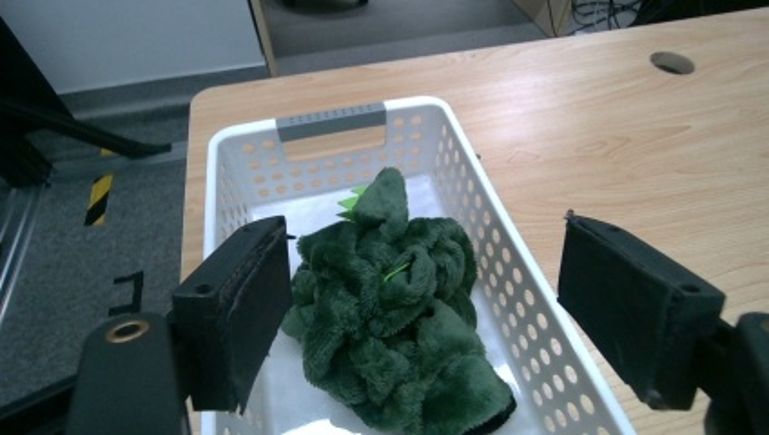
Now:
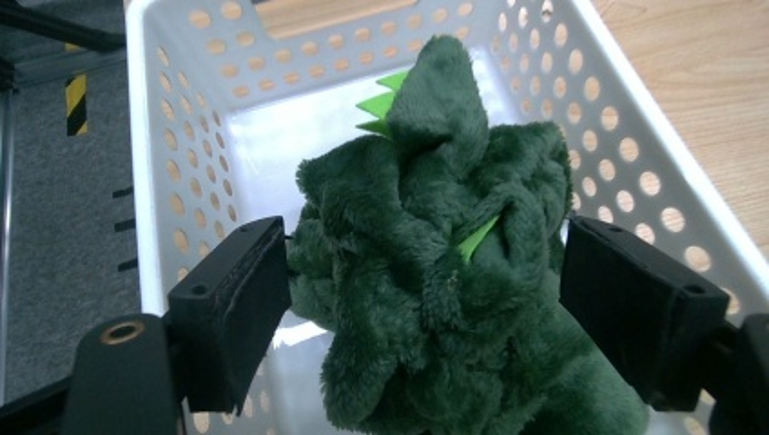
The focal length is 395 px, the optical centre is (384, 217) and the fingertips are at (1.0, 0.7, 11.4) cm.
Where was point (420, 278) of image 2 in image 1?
[360, 288]
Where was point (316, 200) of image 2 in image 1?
[307, 257]
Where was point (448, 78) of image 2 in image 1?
[389, 190]
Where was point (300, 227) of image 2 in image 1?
[296, 275]
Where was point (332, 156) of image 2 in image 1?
[321, 232]
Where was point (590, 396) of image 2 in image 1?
[466, 379]
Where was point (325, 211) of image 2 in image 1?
[312, 257]
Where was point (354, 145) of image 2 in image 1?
[334, 226]
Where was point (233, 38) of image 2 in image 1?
[265, 160]
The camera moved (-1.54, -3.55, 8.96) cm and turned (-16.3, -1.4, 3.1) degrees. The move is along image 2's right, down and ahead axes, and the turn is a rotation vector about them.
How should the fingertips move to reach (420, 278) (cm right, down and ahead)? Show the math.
In image 1: (360, 288)
Lens distortion: small
With the camera's turn undone = (360, 288) rotated by (16.3, 1.4, -3.1) degrees = (371, 176)
Parallax in y = 176 − 278 = -102 px
Pixels from centre = 176 − 217 = -41 px
Depth = (focal length × move down − pixels from centre × move ahead) ÷ parallax = (395 × (-3.55) − (-41) × 8.96) ÷ (-102) = (-1402.25 − (-367.36)) ÷ (-102) = -1034.89 ÷ (-102) = 10.1 cm
Right of the camera = (x − centre x) × depth ÷ focal length = (420 − 384) × 10.1 ÷ 395 = 0.9 cm
Down from the camera = (y − centre y) × depth ÷ focal length = (278 − 217) × 10.1 ÷ 395 = 1.6 cm
From the fingertips = (right, down, depth) − fingertips = (0.9, 1.6, 10.1) − (1.0, 0.7, 11.4) = (-0.1, 0.9, -1.3) cm
Between the fingers? yes
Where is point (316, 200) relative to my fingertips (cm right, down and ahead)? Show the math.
In image 1: (307, 257)
Lens distortion: small
With the camera's turn undone = (307, 257) rotated by (16.3, 1.4, -3.1) degrees = (315, 148)
Parallax in y = 148 − 200 = -52 px
Pixels from centre = 148 − 217 = -69 px
Depth = (focal length × move down − pixels from centre × move ahead) ÷ parallax = (395 × (-3.55) − (-69) × 8.96) ÷ (-52) = (-1402.25 − (-618.24)) ÷ (-52) = -784.01 ÷ (-52) = 15.1 cm
Right of the camera = (x − centre x) × depth ÷ focal length = (316 − 384) × 15.1 ÷ 395 = -2.6 cm
Down from the camera = (y − centre y) × depth ÷ focal length = (200 − 217) × 15.1 ÷ 395 = -0.6 cm
From the fingertips = (right, down, depth) − fingertips = (-2.6, -0.6, 15.1) − (1.0, 0.7, 11.4) = (-3.6, -1.3, 3.7) cm
Between the fingers? no
